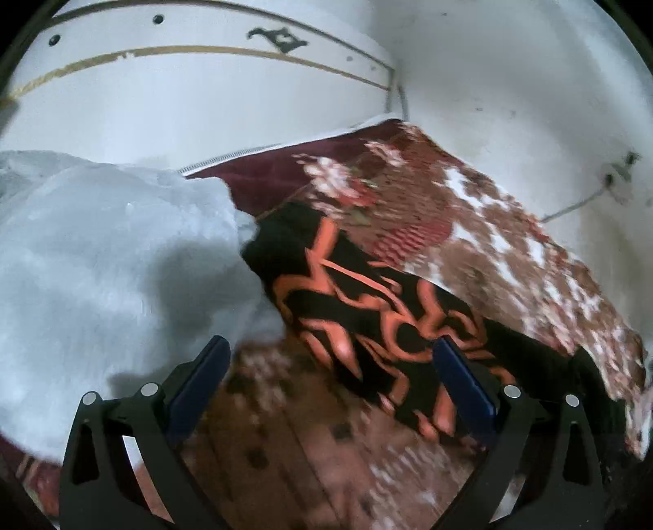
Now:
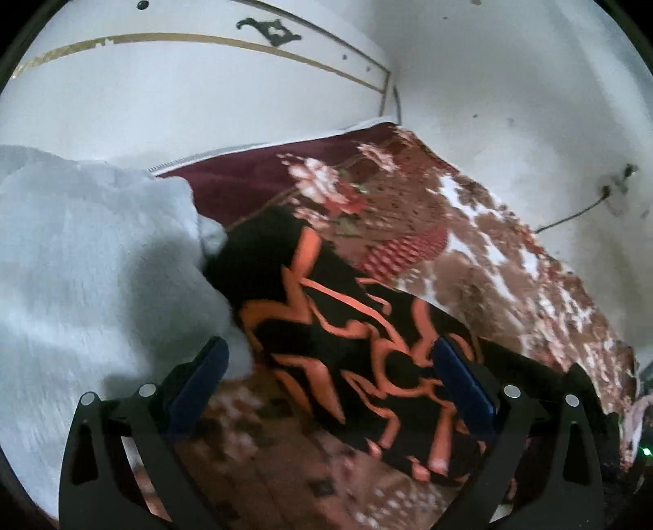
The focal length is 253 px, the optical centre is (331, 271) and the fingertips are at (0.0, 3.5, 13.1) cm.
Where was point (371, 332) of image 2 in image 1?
[382, 305]
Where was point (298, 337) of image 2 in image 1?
[321, 305]
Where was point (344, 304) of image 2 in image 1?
[358, 281]
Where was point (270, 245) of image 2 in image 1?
[295, 232]
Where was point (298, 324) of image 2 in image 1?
[321, 294]
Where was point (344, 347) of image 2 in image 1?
[359, 316]
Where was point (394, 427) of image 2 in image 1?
[404, 386]
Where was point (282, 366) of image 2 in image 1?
[308, 329]
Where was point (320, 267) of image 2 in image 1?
[336, 251]
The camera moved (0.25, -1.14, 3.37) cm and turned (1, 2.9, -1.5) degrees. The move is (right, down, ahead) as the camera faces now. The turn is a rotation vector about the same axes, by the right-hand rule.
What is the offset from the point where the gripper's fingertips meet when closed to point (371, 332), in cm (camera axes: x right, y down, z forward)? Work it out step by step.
Same point in image 1: (382, 305)
Lens distortion: small
With the camera's turn undone = (382, 305) rotated by (-1, -2.9, 1.5) degrees = (368, 310)
Parallax in y = 310 − 332 = -22 px
Pixels from centre = 310 − 271 = 39 px
Depth = (focal length × move down − pixels from centre × move ahead) ÷ parallax = (253 × (-1.14) − 39 × 3.37) ÷ (-22) = (-288.42 − 131.43) ÷ (-22) = -419.85 ÷ (-22) = 19.1 cm
Right of the camera ≈ 3.1 cm
Down from the camera ≈ 4.7 cm
Offset = (right, down, depth) − fingertips = (3.1, 4.7, 19.1) − (0.0, 3.5, 13.1) = (3.1, 1.2, 6.0) cm
Between the fingers? no
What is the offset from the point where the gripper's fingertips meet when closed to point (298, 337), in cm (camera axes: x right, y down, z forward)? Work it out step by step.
Same point in image 1: (321, 305)
Lens distortion: small
With the camera's turn undone = (321, 305) rotated by (-1, -2.9, 1.5) degrees = (307, 309)
Parallax in y = 309 − 337 = -28 px
Pixels from centre = 309 − 271 = 38 px
Depth = (focal length × move down − pixels from centre × move ahead) ÷ parallax = (253 × (-1.14) − 38 × 3.37) ÷ (-28) = (-288.42 − 128.06) ÷ (-28) = -416.48 ÷ (-28) = 14.9 cm
Right of the camera = (x − centre x) × depth ÷ focal length = (298 − 331) × 14.9 ÷ 253 = -1.9 cm
Down from the camera = (y − centre y) × depth ÷ focal length = (337 − 271) × 14.9 ÷ 253 = 3.9 cm
Offset = (right, down, depth) − fingertips = (-1.9, 3.9, 14.9) − (0.0, 3.5, 13.1) = (-1.9, 0.4, 1.8) cm
Between the fingers? no
